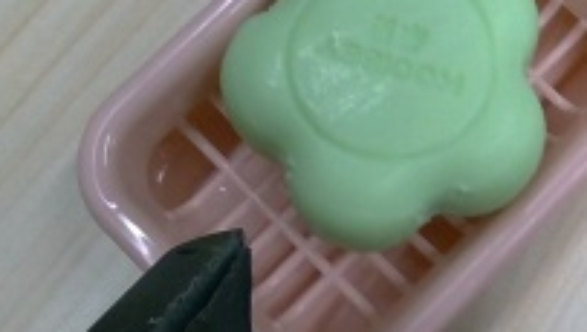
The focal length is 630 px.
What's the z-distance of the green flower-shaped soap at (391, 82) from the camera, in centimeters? About 11.7 centimeters.
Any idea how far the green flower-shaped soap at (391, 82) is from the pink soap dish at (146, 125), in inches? About 2.4 inches.
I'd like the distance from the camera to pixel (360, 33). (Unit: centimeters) About 12.1 centimeters.
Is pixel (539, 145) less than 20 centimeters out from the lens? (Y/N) Y.
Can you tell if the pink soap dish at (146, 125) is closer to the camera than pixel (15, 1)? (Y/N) Y.
